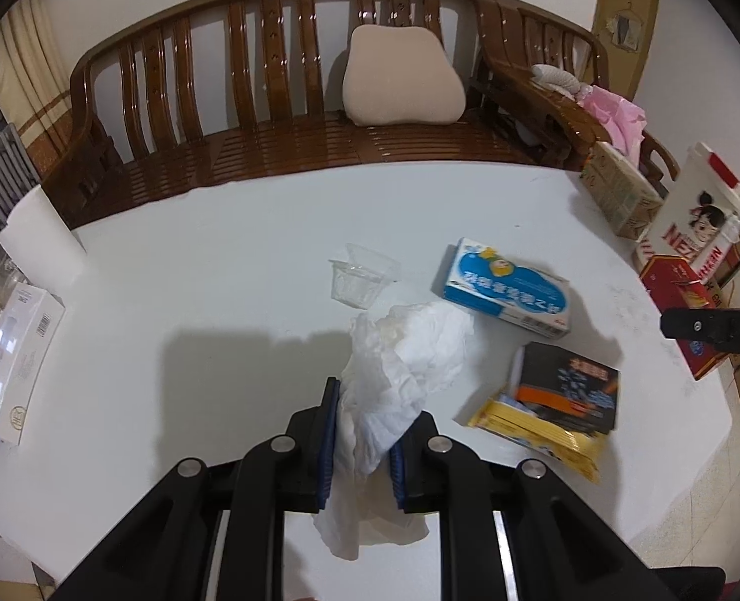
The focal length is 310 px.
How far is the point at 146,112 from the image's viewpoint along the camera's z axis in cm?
77.7

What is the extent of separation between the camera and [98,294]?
0.244 metres

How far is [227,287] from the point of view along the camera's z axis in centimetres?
25.2

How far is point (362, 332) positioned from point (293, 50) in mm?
1150

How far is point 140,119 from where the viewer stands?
782 millimetres

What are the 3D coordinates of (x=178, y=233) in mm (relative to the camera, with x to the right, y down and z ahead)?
(-216, -78, 293)

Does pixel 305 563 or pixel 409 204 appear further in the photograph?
pixel 409 204

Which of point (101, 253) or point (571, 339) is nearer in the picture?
point (571, 339)

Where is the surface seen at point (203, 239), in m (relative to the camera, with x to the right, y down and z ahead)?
(-0.176, -0.066, 0.286)

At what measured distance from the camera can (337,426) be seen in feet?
0.294

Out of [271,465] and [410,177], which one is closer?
[271,465]

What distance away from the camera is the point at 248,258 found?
0.272 metres

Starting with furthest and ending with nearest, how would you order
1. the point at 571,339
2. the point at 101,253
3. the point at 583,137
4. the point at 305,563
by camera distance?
the point at 583,137, the point at 101,253, the point at 571,339, the point at 305,563

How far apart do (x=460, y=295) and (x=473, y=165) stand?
0.771ft

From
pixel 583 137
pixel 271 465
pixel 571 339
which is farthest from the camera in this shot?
pixel 583 137

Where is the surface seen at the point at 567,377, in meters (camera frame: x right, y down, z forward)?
(0.143, 0.054, 0.183)

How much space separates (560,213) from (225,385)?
0.411 metres

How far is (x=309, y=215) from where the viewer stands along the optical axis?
1.001 feet

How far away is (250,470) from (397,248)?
0.794 ft

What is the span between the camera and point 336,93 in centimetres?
93.0

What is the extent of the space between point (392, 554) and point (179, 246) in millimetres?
340

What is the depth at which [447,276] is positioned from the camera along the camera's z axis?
10.41 inches

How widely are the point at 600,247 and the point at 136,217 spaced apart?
1.967 feet
